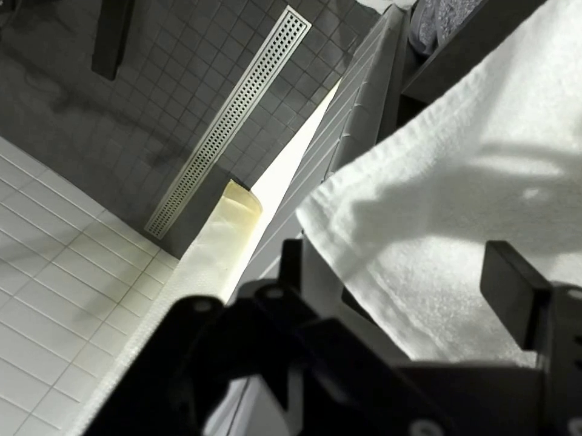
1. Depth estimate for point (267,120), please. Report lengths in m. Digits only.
1.27
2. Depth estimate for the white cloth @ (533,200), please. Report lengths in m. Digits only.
0.17
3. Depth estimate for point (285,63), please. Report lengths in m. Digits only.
1.16
